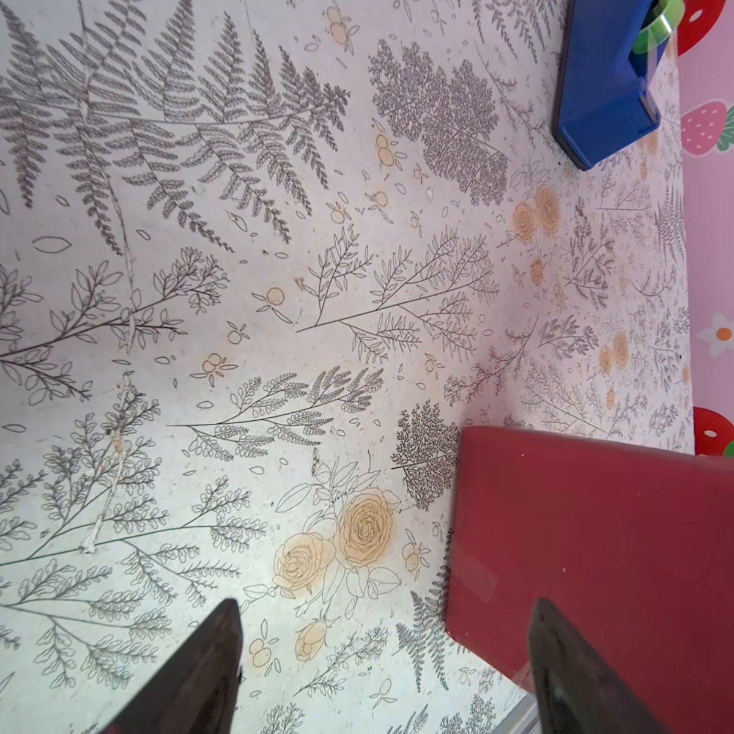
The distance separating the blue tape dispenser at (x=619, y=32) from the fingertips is 43.6 centimetres.
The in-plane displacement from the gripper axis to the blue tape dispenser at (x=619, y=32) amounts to 19.1 centimetres right and 17.7 centimetres up.
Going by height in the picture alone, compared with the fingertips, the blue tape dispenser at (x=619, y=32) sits higher.
